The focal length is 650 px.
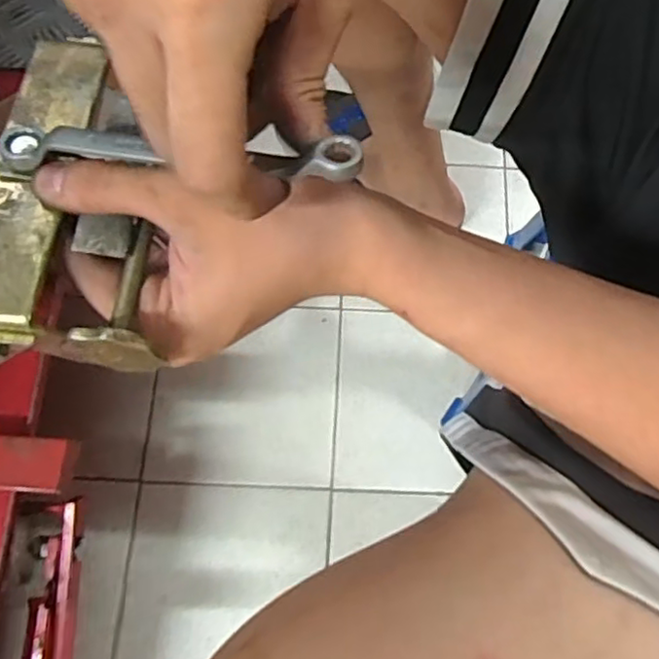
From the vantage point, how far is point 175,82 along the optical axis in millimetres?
158

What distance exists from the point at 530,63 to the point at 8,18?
21.21 inches

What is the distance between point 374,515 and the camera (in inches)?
27.02

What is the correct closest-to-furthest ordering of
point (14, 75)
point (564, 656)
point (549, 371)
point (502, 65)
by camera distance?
1. point (564, 656)
2. point (549, 371)
3. point (502, 65)
4. point (14, 75)

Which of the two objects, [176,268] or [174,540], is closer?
[176,268]

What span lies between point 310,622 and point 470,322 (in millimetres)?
122

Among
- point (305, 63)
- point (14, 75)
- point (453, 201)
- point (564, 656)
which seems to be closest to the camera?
point (305, 63)

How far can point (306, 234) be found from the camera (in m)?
0.230

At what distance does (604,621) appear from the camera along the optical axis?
0.226 m

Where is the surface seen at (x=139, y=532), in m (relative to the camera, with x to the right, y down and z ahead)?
(-0.187, 0.200, 0.678)

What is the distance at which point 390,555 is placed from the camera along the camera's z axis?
268mm

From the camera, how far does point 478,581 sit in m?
0.238

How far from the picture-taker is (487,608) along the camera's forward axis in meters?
0.229

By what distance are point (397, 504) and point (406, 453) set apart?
5.4cm

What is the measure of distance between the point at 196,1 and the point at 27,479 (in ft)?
1.448

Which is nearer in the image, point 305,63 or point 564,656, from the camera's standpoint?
point 305,63

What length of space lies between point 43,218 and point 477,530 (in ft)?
0.665

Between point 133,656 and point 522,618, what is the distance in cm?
52.9

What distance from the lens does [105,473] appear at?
69.6 centimetres

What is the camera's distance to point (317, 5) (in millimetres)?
181

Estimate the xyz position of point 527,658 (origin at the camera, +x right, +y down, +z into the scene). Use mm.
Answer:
(65, 106, 217)

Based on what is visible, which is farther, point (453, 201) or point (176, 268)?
point (453, 201)

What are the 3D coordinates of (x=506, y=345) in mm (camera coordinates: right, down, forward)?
(68, 5, 244)
